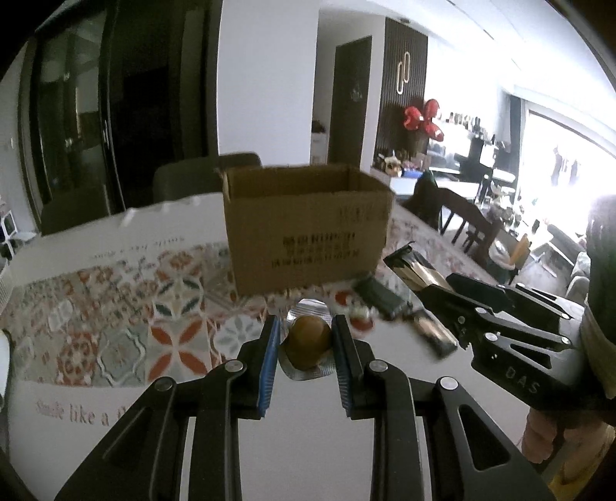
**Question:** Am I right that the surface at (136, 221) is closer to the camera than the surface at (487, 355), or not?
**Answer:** no

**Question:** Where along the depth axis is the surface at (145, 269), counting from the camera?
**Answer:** approx. 37.5 centimetres

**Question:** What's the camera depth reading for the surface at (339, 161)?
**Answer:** approx. 323.2 centimetres

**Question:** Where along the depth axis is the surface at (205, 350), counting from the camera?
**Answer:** approx. 26.2 centimetres

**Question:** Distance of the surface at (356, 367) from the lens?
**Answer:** approx. 8.3 centimetres

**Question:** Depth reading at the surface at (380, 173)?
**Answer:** approx. 234.6 centimetres

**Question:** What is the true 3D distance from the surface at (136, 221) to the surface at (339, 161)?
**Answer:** approx. 317.8 centimetres

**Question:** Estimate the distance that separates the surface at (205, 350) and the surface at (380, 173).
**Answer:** approx. 252.3 centimetres

